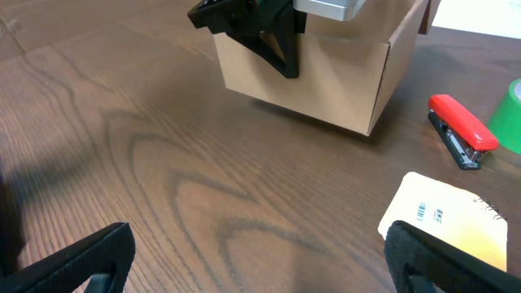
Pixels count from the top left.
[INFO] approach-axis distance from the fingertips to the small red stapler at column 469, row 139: 16.8 cm.
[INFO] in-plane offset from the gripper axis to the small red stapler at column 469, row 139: 20.8 cm right / 3.1 cm down.
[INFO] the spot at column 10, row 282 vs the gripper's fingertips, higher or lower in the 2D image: Lower.
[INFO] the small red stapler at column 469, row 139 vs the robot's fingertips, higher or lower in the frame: Higher.
